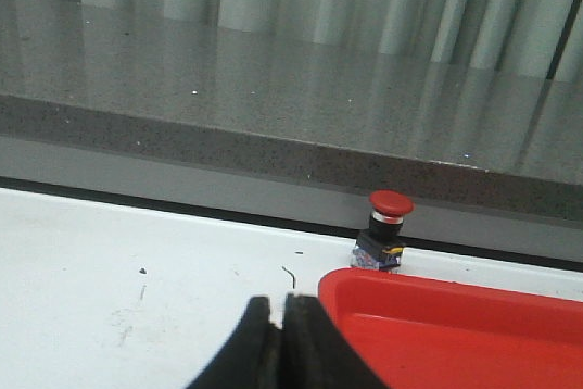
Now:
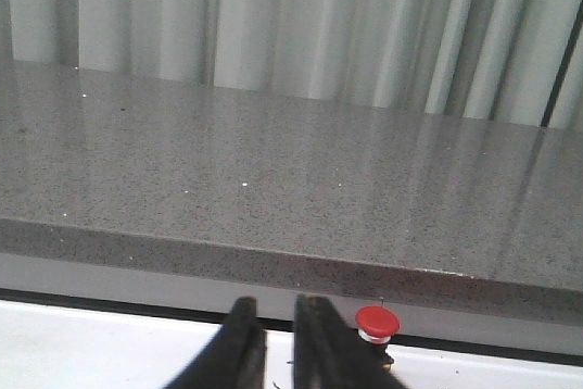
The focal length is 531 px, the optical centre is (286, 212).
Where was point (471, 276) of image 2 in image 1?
[486, 169]
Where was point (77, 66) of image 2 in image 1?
[80, 2]
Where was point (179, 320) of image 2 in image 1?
[185, 214]
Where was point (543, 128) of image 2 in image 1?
[549, 80]
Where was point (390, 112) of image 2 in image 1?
[396, 58]
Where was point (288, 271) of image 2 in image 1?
[299, 161]
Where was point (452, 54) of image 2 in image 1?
[461, 0]
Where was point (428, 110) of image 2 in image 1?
[434, 59]
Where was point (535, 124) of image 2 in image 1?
[541, 76]
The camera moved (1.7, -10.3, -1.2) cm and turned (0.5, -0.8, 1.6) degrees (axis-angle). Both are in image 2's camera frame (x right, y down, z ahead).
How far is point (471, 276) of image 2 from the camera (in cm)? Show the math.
Same point in image 1: (486, 169)
Lens distortion: small
With the camera's turn undone = (486, 169) rotated by (-0.5, 0.8, -1.6) degrees = (493, 168)
Disparity in y = 168 − 276 = -108 px
Pixels from centre = 168 − 212 = -44 px
Depth = (focal length × move down − pixels from centre × move ahead) ÷ disparity = (531 × (-10.3) − (-44) × (-1.2)) ÷ (-108) = (-5469.3 − 52.8) ÷ (-108) = -5522.1 ÷ (-108) = 51.1 cm
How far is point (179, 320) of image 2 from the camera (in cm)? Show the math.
Same point in image 1: (185, 214)
Lens distortion: small
With the camera's turn undone = (185, 214) rotated by (-0.5, 0.8, -1.6) degrees = (193, 221)
Disparity in y = 221 − 320 = -99 px
Pixels from centre = 221 − 212 = 9 px
Depth = (focal length × move down − pixels from centre × move ahead) ÷ disparity = (531 × (-10.3) − 9 × (-1.2)) ÷ (-99) = (-5469.3 − (-10.8)) ÷ (-99) = -5458.5 ÷ (-99) = 55.1 cm
